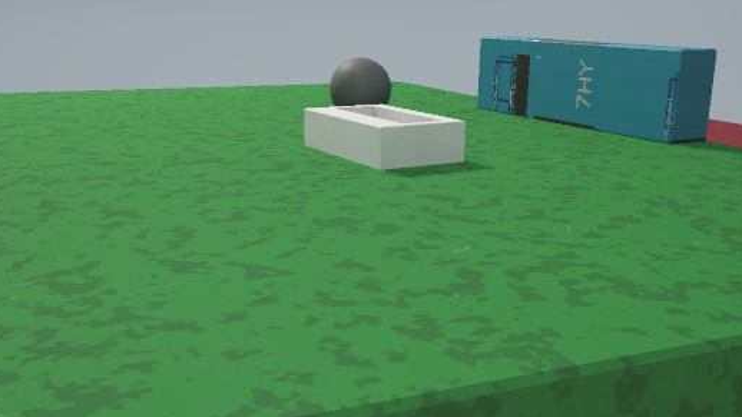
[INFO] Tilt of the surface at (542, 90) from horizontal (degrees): 90
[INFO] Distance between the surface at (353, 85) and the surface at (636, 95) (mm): 180
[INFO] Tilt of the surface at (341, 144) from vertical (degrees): 0
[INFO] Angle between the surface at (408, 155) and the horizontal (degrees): 90
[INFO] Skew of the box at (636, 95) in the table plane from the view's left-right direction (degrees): 61
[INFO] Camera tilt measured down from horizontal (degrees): 13
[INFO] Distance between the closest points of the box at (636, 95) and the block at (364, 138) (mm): 144
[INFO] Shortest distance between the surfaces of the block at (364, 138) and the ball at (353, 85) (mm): 66
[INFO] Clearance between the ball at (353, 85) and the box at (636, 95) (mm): 97
